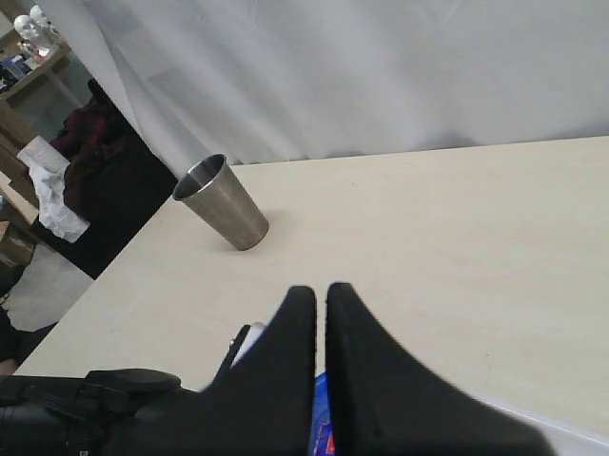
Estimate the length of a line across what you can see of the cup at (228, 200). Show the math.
Physical size ≈ 14.1 cm
Edge pixels: (189, 169), (267, 231)
Apparent size = √((267 - 189)² + (231 - 169)²) = 100 px
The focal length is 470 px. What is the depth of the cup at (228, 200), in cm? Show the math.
Distance from the camera = focal length · physical size / apparent size = 470 · 14.1 / 100 = 66.3 cm
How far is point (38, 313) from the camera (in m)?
2.561
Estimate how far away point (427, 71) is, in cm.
53.3
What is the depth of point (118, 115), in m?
1.087
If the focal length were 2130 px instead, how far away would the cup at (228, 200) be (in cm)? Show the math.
Distance from the camera = focal length · physical size / apparent size = 2130 · 14.1 / 100 = 300.3 cm
